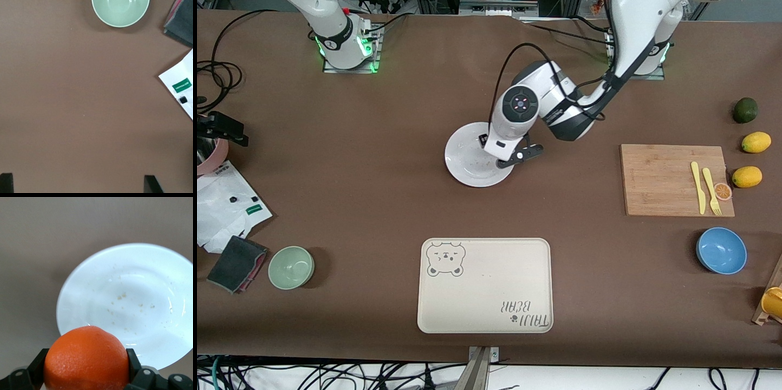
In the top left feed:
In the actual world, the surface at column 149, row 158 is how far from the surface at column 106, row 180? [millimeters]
132 mm.
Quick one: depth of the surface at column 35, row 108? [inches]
22.5 in.
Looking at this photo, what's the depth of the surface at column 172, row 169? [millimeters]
593 mm.
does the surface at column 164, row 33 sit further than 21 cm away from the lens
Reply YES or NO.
YES.
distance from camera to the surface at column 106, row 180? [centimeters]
60.5 cm.
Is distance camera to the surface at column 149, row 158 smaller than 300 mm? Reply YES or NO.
NO.
